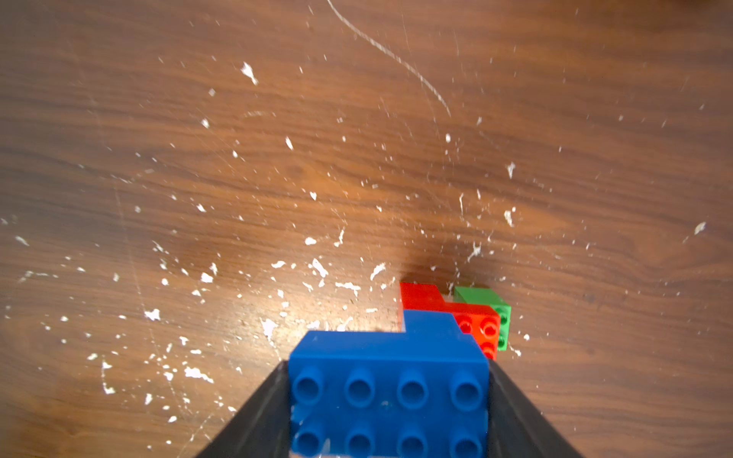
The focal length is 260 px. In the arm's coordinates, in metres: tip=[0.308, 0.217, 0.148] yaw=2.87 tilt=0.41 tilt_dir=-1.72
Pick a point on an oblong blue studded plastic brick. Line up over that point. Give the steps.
Oblong blue studded plastic brick: pixel (360, 382)
Where the gripper would land: (381, 377)
Error right in the image ~ -0.006 m
Error up in the image ~ 0.009 m
Image right, in the arm's axes = (cos(yaw), sin(yaw)) = (cos(2.87), sin(2.87)) = (-0.963, 0.268)
Image up, in the arm's axes = (-sin(yaw), cos(yaw)) = (-0.268, -0.963)
Move = error right * image right + error up * image up = -0.006 * (-0.963, 0.268) + 0.009 * (-0.268, -0.963) = (0.003, -0.010) m
Goal = tip + move = (0.308, 0.217) + (0.003, -0.010) = (0.311, 0.207) m
Distance to move = sqrt(0.003**2 + (-0.010)**2) = 0.010 m
Already lined up (within 0.02 m)? 0.010 < 0.02, so yes
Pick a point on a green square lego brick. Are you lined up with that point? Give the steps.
Green square lego brick: pixel (479, 296)
Where the gripper would land: (381, 377)
Error right in the image ~ 0.074 m
Error up in the image ~ -0.004 m
Image right, in the arm's axes = (cos(yaw), sin(yaw)) = (cos(2.87), sin(2.87)) = (-0.963, 0.268)
Image up, in the arm's axes = (-sin(yaw), cos(yaw)) = (-0.268, -0.963)
Move = error right * image right + error up * image up = 0.074 * (-0.963, 0.268) + (-0.004) * (-0.268, -0.963) = (-0.070, 0.024) m
Goal = tip + move = (0.308, 0.217) + (-0.070, 0.024) = (0.238, 0.241) m
Distance to move = sqrt((-0.070)**2 + 0.024**2) = 0.074 m
Lined up (within 0.02 m)? 0.074 >= 0.02, so no
